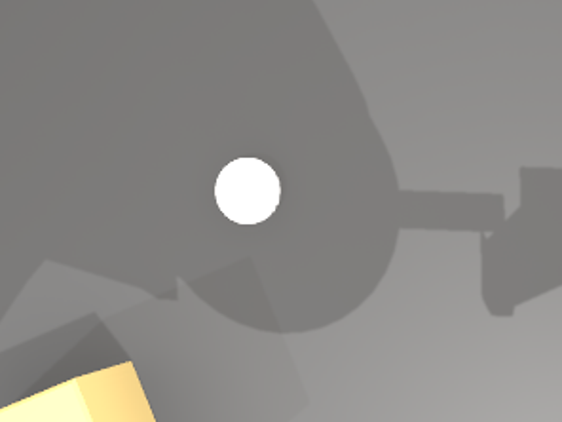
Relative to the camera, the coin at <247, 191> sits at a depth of 24.7 centimetres.
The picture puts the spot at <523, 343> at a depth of 22.5 centimetres.
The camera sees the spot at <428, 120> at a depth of 23.7 centimetres.
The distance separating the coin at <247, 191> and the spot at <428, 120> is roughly 6.3 centimetres.
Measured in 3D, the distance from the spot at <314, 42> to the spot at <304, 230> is 6.1 centimetres.
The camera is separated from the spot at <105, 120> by 26.2 centimetres.
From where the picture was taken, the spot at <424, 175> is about 23.6 centimetres away.
